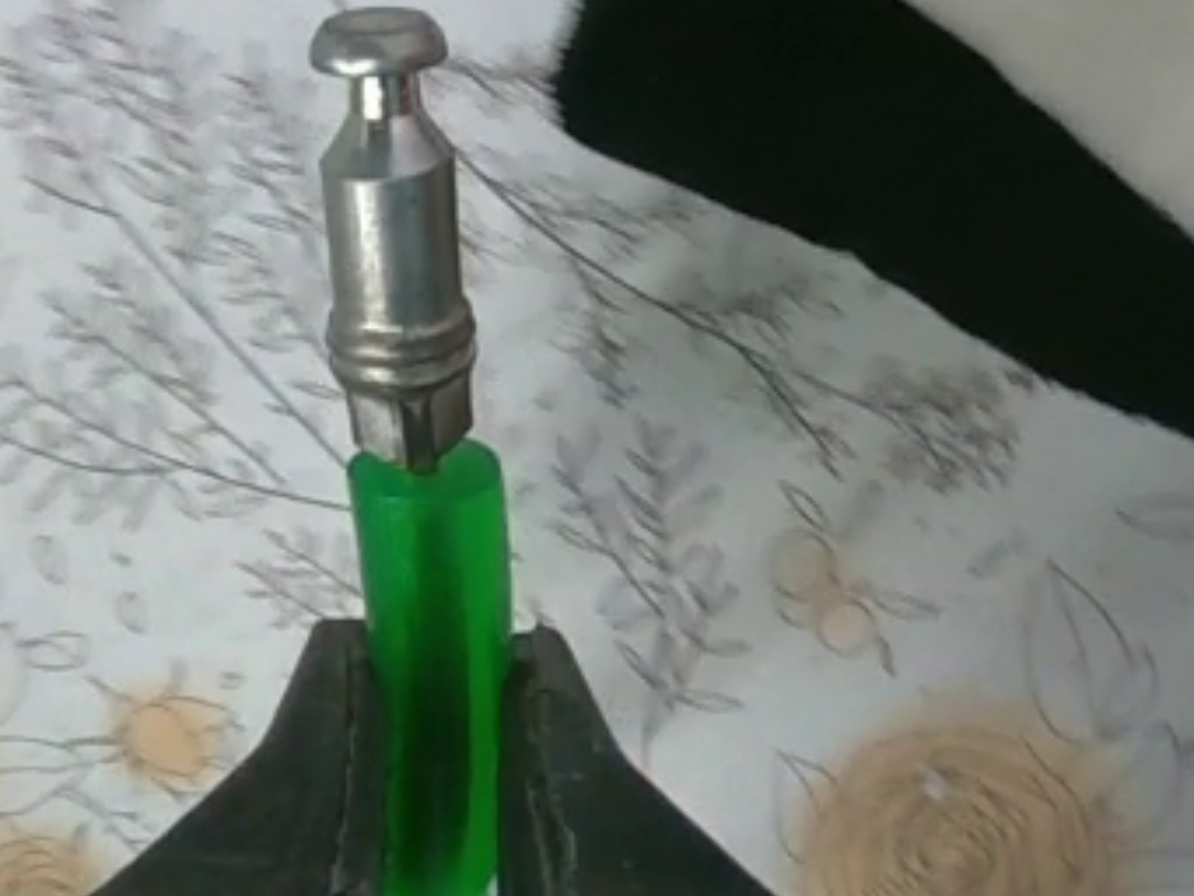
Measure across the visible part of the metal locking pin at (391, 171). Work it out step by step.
Actual size ~ 3.4 cm
Edges: (381, 7), (409, 465)
Size in pixels = sqrt((409 - 381)**2 + (465 - 7)**2) = 459 px
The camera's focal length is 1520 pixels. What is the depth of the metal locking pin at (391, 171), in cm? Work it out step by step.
Depth = focal length * actual size / size in pixels = 1520 * 3.4 / 459 = 11.3 cm
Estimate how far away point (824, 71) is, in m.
0.176
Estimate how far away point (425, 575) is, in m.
0.120
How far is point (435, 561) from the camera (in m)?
0.119
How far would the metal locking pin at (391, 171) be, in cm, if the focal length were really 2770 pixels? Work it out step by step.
Depth = focal length * actual size / size in pixels = 2770 * 3.4 / 459 = 20.5 cm
